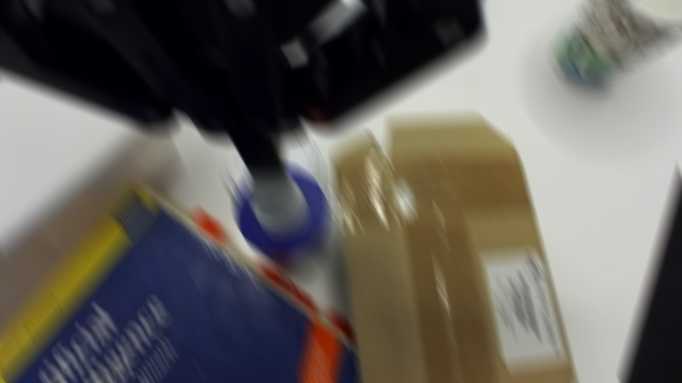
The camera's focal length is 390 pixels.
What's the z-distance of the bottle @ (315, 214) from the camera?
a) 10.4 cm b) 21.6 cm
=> b) 21.6 cm
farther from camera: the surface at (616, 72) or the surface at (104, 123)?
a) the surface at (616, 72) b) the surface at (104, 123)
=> a) the surface at (616, 72)
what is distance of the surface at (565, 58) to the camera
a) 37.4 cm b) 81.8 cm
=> a) 37.4 cm
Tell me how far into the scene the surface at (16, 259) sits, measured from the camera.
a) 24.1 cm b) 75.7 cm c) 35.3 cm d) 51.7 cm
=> a) 24.1 cm
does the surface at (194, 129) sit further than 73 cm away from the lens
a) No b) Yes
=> a) No
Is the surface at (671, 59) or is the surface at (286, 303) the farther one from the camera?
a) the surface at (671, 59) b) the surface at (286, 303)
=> a) the surface at (671, 59)
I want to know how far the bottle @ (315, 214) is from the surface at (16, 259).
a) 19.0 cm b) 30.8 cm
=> a) 19.0 cm
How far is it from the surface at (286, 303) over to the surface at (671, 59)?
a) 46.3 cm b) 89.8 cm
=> a) 46.3 cm
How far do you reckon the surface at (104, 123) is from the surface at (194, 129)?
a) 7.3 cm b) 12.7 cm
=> b) 12.7 cm
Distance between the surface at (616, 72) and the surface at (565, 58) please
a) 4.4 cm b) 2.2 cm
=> a) 4.4 cm
